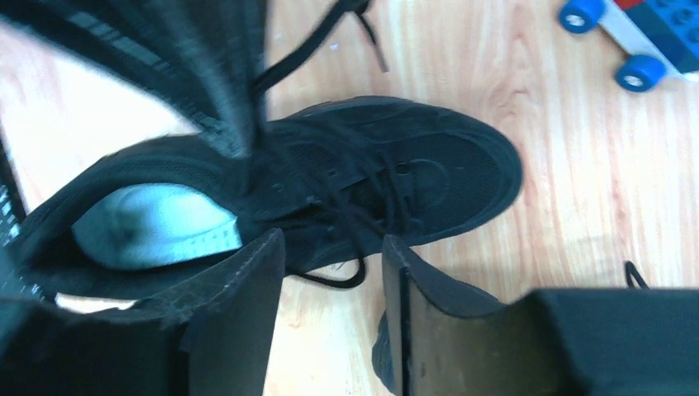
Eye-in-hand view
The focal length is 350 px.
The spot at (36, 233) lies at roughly 141 millimeters from the camera.
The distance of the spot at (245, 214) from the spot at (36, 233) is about 82 millimeters.
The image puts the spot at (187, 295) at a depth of 81 millimeters.
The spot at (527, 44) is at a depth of 263 millimeters.
